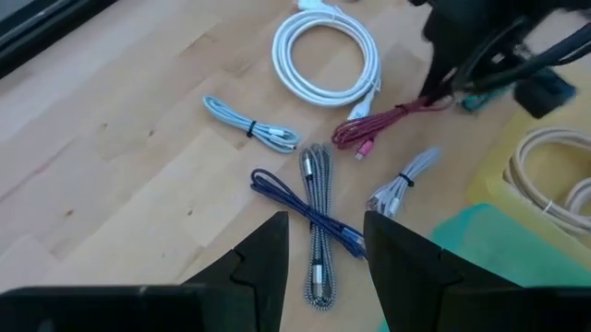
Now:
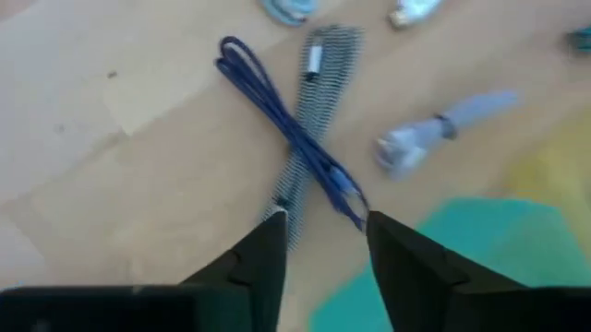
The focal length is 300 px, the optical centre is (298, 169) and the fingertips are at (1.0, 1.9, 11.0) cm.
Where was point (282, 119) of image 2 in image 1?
[301, 207]
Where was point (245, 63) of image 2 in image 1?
[268, 181]
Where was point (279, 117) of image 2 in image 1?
[299, 207]
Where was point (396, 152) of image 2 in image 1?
[381, 206]
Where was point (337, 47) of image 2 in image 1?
[319, 155]
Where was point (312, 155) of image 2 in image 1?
[327, 224]
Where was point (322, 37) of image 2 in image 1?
[309, 152]
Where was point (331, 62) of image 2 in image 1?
[318, 165]
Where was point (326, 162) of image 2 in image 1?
[337, 226]
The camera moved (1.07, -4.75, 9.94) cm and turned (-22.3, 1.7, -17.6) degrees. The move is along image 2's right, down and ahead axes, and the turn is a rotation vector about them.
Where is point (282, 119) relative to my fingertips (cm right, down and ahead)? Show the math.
Match in image 1: (301, 207)
Lens distortion: small, but there's too little parallax to triangulate reliably
Estimated depth ≈ 19.6 cm
Right of the camera = (x − centre x) × depth ÷ focal length = (282 − 298) × 19.6 ÷ 300 = -1.0 cm
Down from the camera = (y − centre y) × depth ÷ focal length = (119 − 169) × 19.6 ÷ 300 = -3.3 cm
From the fingertips = (right, down, depth) − fingertips = (-1.0, -3.3, 19.6) − (1.0, 1.9, 11.0) = (-2.0, -5.2, 8.6) cm
Would the fingertips close on that exact spot? no
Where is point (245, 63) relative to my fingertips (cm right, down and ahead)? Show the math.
Match in image 1: (268, 181)
Lens distortion: small
Without the rotation = (268, 181) rotated by (22.3, -1.7, 17.6) degrees = (273, 49)
Parallax in x = 273 − 245 = 28 px
Pixels from centre = 273 − 298 = -25 px
Depth = (focal length × move right − pixels from centre × move ahead) ÷ parallax = (300 × 1.07 − (-25) × 9.94) ÷ 28 = (321 − (-248.5)) ÷ 28 = 569.5 ÷ 28 = 20.3 cm
Right of the camera = (x − centre x) × depth ÷ focal length = (245 − 298) × 20.3 ÷ 300 = -3.6 cm
Down from the camera = (y − centre y) × depth ÷ focal length = (63 − 169) × 20.3 ÷ 300 = -7.2 cm
From the fingertips = (right, down, depth) − fingertips = (-3.6, -7.2, 20.3) − (1.0, 1.9, 11.0) = (-4.6, -9.1, 9.3) cm
Would the fingertips close on that exact spot? no
